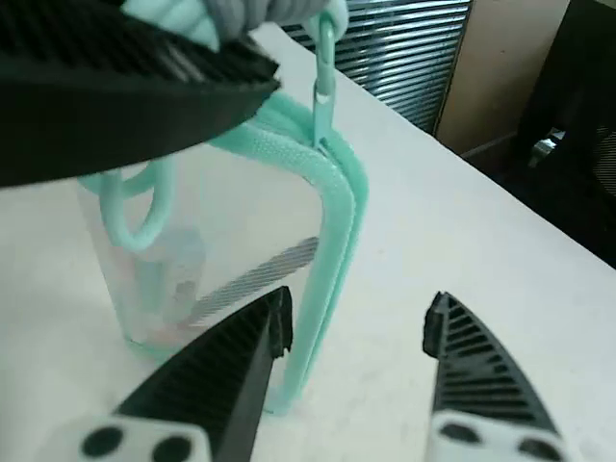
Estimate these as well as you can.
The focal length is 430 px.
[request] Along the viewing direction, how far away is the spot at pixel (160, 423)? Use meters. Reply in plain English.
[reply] Looking through the camera, the spot at pixel (160, 423) is about 0.079 meters away.
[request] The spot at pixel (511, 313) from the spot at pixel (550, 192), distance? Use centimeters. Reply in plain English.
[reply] The estimated distance from the spot at pixel (550, 192) to the spot at pixel (511, 313) is 41.3 centimeters.
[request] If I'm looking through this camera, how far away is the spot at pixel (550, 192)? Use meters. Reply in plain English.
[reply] From the viewpoint of this photo, the spot at pixel (550, 192) is 0.701 meters away.
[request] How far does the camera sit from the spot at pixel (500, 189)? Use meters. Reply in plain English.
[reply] From the viewpoint of this photo, the spot at pixel (500, 189) is 0.488 meters away.
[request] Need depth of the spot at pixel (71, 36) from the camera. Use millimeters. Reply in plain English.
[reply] Along the camera's viewing axis, the spot at pixel (71, 36) is 79 millimeters out.
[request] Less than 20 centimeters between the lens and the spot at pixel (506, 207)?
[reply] nope
